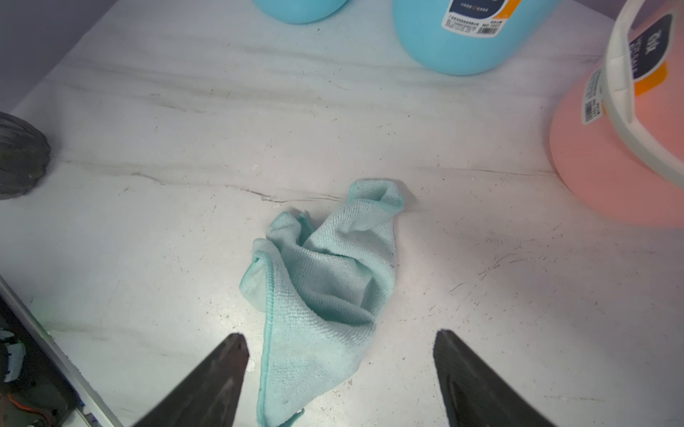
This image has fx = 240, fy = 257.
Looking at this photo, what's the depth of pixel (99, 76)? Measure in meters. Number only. 0.328
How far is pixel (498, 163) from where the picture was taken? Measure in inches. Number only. 10.9
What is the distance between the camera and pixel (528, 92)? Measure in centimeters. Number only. 29.2
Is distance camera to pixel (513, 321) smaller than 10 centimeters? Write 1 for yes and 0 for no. 0
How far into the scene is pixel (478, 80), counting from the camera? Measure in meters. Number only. 0.298
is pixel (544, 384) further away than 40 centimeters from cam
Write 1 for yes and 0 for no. 0
